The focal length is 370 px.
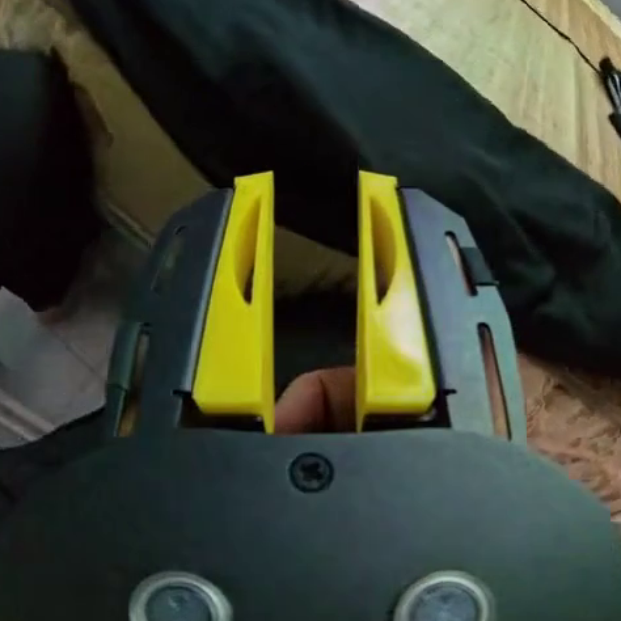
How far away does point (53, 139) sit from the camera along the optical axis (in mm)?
283

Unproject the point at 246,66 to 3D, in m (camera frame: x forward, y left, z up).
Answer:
(0.243, 0.053, 0.190)

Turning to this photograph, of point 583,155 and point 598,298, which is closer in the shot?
point 598,298

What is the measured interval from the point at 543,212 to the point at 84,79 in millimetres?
480

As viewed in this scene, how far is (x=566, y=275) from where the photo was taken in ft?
1.039

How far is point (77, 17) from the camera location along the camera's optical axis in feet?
0.821

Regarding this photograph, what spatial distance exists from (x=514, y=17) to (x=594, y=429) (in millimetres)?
784

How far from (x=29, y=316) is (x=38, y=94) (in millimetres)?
644

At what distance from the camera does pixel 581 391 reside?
1.168 ft

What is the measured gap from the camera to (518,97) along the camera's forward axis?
1.462 feet

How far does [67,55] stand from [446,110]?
0.403 m

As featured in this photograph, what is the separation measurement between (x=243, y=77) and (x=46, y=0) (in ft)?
0.946

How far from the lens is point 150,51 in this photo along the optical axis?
9.68 inches

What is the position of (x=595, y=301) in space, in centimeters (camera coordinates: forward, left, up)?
(32.8, -30.2, -1.2)

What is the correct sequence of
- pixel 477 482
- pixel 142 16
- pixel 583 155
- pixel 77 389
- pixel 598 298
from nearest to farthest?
1. pixel 477 482
2. pixel 142 16
3. pixel 598 298
4. pixel 583 155
5. pixel 77 389

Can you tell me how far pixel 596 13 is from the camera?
841 mm

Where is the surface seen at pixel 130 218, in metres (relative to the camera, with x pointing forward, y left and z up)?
(0.413, 0.225, 0.103)

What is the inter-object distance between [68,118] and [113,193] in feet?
0.367

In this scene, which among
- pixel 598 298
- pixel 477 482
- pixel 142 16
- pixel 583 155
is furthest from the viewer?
pixel 583 155

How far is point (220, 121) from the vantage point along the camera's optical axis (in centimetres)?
25.7

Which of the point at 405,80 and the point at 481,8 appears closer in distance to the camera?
the point at 405,80

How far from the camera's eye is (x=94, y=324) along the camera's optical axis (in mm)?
770

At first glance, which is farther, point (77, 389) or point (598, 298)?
point (77, 389)
